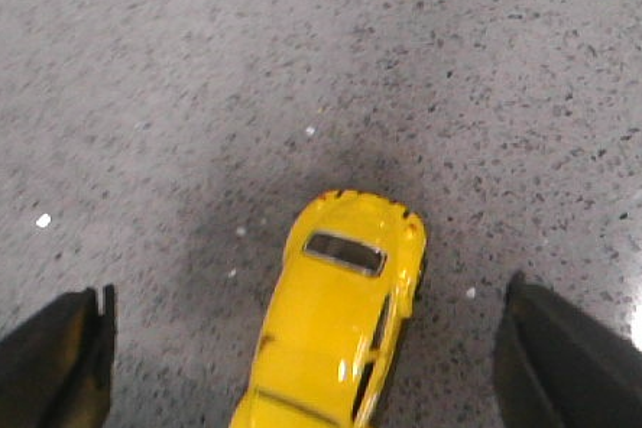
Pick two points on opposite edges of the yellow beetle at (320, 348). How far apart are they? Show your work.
True size ≈ 4.3 cm
Edge pixels: (262, 330), (387, 370)
Apparent size = √((387 − 262)² + (370 − 330)²) = 131 px
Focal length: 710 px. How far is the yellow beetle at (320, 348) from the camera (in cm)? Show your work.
Distance = focal length × true size / apparent size = 710 × 4.3 / 131 = 23.3 cm
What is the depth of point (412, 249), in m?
0.233
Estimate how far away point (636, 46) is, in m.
0.242
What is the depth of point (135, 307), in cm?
28.1
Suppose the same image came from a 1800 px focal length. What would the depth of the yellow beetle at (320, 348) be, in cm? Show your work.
Distance = focal length × true size / apparent size = 1800 × 4.3 / 131 = 59.1 cm
